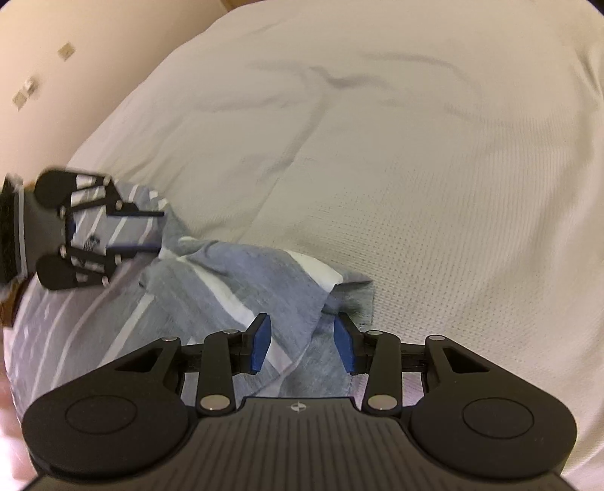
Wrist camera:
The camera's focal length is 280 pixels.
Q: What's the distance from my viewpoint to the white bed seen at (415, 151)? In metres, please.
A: Approximately 0.185 m
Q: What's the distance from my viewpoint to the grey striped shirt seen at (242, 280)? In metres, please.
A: Approximately 0.184 m
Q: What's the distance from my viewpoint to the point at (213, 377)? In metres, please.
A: Approximately 0.068 m
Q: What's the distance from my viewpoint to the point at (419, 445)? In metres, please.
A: Approximately 0.042 m
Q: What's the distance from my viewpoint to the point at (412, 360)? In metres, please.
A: Approximately 0.085 m
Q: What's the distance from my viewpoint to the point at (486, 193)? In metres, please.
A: Approximately 0.149 m
